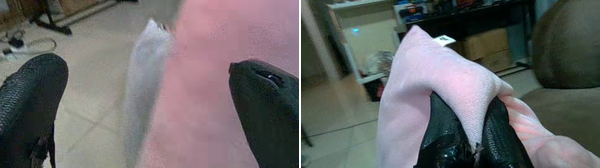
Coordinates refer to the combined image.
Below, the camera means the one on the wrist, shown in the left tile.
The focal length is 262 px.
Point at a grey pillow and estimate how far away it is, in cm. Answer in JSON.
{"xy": [145, 82], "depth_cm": 55.6}
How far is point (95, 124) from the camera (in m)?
0.914
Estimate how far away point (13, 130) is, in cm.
6.2
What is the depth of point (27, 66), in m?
0.081
